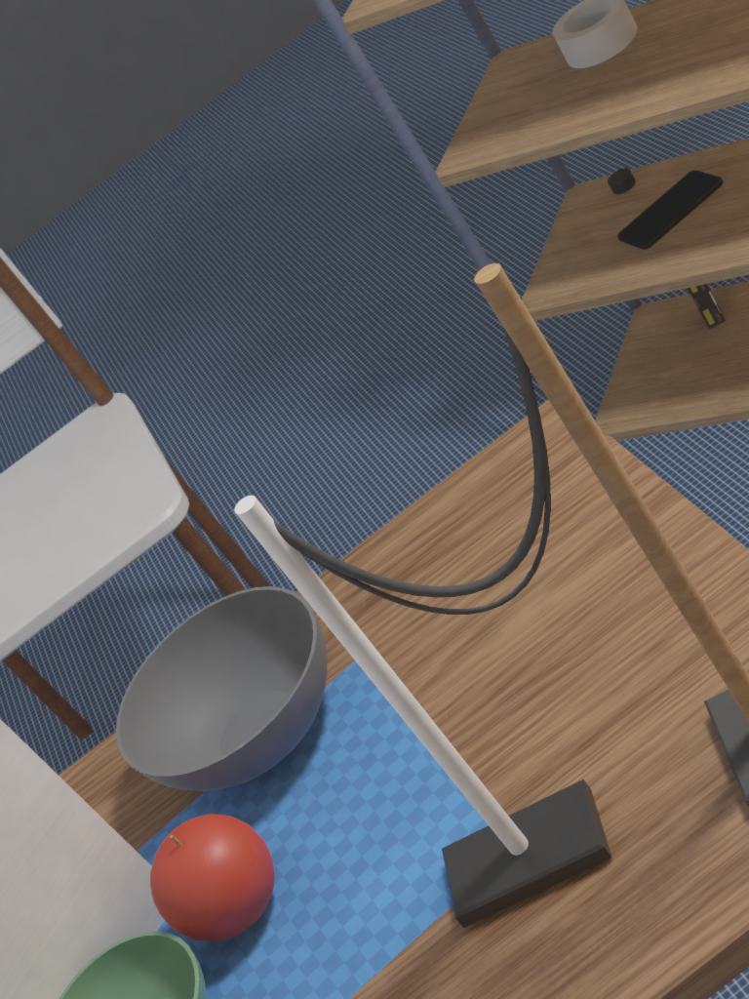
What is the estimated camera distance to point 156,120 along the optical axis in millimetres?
4551

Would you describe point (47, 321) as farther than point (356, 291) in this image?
No

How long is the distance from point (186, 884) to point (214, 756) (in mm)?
194

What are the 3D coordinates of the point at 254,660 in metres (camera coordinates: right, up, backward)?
(-0.095, -0.127, -1.303)

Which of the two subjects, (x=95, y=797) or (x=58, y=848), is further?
(x=95, y=797)

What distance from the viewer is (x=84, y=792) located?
132.6 centimetres

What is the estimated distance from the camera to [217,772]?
116.4cm

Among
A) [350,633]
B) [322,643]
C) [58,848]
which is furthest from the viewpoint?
[322,643]

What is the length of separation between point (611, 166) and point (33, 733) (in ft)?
4.952

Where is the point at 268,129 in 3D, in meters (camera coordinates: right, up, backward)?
(-0.270, 0.945, -4.213)

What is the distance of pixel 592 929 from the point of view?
0.973 meters

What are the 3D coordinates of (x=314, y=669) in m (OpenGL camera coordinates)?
(-0.043, -0.122, -1.185)

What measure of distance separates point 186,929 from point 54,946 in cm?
9.3

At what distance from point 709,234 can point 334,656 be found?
1.251m

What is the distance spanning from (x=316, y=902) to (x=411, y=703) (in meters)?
0.231

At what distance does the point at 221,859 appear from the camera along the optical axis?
1.081 m

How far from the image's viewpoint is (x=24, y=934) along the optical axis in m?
1.087

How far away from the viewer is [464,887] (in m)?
1.026

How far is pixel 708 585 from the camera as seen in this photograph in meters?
1.124

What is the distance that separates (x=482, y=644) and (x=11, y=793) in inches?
13.80

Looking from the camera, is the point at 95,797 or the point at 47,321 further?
the point at 47,321

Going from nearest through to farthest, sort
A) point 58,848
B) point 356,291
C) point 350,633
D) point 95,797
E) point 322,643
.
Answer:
1. point 350,633
2. point 58,848
3. point 322,643
4. point 95,797
5. point 356,291

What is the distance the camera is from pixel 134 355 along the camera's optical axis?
3681 millimetres
